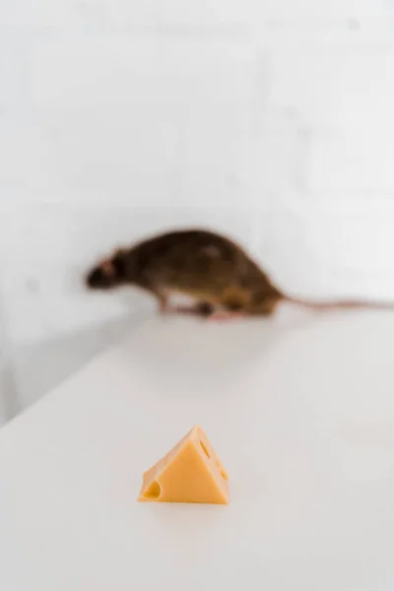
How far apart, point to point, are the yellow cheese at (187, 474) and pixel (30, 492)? 72 millimetres
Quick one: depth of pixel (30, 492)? 358 millimetres
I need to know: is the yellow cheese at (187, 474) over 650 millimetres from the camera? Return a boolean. false
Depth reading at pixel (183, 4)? 526 millimetres
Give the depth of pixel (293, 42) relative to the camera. 525 millimetres
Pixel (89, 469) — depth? 371 millimetres
